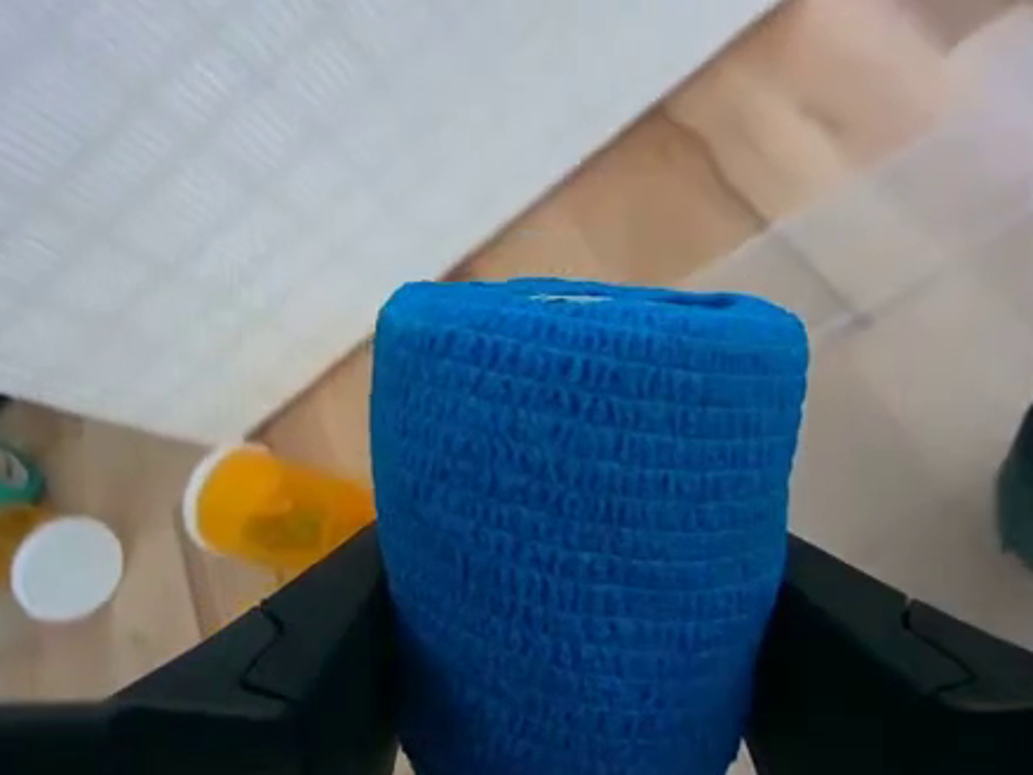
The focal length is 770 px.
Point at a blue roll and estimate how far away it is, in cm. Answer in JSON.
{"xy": [588, 402], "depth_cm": 6.9}
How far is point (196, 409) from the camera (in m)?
0.305
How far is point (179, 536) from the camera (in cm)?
33.9
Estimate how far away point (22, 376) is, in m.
0.252
